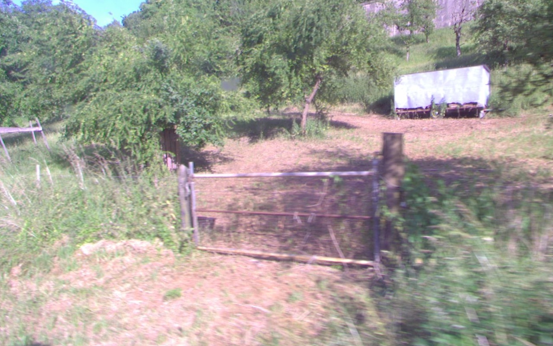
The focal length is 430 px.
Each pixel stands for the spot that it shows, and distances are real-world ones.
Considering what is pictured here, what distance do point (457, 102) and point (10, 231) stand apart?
64.4 feet

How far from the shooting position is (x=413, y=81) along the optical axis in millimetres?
22405

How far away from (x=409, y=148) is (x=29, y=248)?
1236 cm

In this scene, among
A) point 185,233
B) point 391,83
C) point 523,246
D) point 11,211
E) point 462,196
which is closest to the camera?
point 523,246

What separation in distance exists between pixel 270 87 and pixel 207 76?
4.71m

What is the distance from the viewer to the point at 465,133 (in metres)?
17.2

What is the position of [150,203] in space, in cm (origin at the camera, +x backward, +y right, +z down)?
(-721, -201, 47)

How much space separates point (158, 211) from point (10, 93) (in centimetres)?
2074

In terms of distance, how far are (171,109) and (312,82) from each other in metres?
10.2

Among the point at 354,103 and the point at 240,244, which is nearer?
the point at 240,244

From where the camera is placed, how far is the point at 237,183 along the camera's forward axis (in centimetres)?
1342

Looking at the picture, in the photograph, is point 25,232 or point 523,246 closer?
point 523,246

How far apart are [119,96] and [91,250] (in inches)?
239

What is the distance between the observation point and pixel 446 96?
2138 cm

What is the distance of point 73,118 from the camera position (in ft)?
42.8

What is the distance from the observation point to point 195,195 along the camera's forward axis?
265 inches

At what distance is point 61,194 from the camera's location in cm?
882

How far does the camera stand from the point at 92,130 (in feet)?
39.3

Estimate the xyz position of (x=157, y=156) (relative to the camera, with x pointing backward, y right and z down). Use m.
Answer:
(-12.93, -3.39, -0.47)

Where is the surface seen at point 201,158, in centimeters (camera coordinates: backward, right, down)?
(-1849, -308, -61)

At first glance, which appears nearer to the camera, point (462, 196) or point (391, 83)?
point (462, 196)

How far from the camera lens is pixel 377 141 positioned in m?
17.6

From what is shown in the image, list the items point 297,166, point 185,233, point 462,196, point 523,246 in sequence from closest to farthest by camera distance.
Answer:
point 523,246 → point 185,233 → point 462,196 → point 297,166
